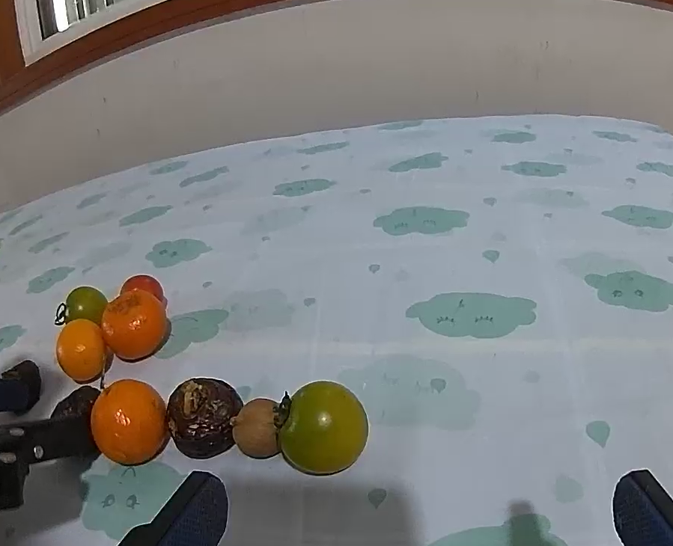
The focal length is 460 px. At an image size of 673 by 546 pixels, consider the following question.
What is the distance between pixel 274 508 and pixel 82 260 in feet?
1.222

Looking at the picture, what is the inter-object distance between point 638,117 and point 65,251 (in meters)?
0.949

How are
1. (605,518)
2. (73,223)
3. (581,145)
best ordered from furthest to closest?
(73,223) > (581,145) > (605,518)

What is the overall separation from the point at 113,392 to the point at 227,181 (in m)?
0.372

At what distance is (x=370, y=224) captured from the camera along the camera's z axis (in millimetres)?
361

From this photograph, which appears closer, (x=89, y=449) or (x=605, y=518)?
(x=605, y=518)

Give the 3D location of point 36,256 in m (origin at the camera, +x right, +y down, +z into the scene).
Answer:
(-0.374, -0.035, 0.483)

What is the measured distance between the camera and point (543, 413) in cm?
17.9

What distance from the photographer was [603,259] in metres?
0.274

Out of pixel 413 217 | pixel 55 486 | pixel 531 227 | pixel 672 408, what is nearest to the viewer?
pixel 672 408

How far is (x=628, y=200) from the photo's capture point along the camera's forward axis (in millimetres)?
346

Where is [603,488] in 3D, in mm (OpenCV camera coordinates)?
(101, 81, 141)

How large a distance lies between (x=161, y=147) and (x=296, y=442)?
88.8cm

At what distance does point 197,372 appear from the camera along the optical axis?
0.245m

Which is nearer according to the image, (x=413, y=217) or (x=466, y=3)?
(x=413, y=217)

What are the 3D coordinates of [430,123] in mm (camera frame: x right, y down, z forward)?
(124, -215, 619)

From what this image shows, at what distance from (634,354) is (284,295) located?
0.210 metres

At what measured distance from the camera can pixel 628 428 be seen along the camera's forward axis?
0.526 feet

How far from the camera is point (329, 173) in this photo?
48.5cm

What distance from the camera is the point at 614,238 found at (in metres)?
0.294

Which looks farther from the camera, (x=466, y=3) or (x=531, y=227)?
(x=466, y=3)

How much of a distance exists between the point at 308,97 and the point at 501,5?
15.23 inches

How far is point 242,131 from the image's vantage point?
0.867 metres
